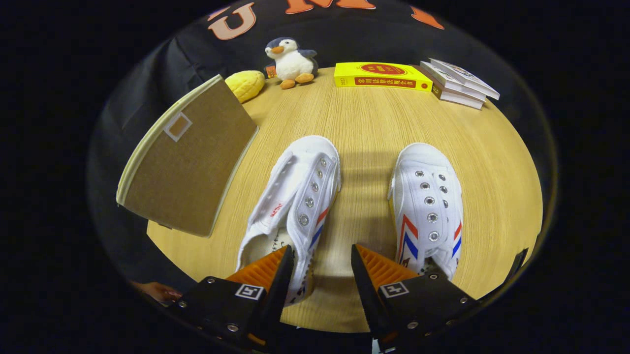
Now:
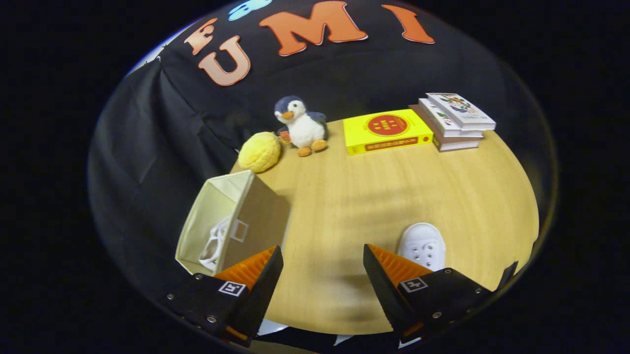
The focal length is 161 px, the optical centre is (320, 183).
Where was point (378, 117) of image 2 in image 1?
[374, 64]
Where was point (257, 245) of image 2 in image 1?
[198, 153]
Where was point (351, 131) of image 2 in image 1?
[342, 68]
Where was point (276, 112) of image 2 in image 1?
[267, 48]
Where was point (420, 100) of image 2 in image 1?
[422, 62]
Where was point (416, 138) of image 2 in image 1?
[414, 82]
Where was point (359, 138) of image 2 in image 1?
[349, 73]
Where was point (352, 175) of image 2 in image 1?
[336, 102]
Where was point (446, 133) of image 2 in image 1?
[447, 85]
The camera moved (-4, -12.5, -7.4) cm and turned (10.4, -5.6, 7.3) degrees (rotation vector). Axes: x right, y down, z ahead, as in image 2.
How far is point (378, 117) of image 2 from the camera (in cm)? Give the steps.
Match in image 1: (374, 64)
Lens distortion: too large to triangulate
Depth ≈ 47.7 cm
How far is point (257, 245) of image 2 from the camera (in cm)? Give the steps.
Match in image 1: (198, 153)
Lens distortion: too large to triangulate
Depth ≈ 26.8 cm
